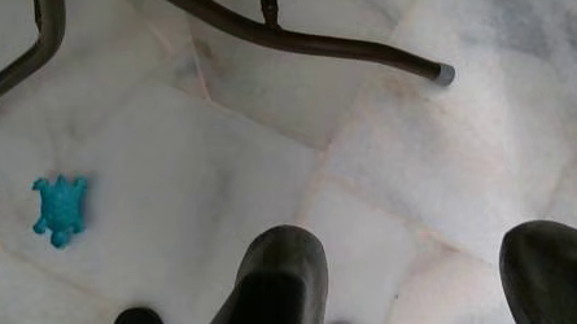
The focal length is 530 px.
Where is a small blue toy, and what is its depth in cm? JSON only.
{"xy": [60, 208], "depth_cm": 64.8}
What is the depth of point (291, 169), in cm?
65.8
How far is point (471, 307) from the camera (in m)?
0.630
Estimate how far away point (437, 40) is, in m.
0.672
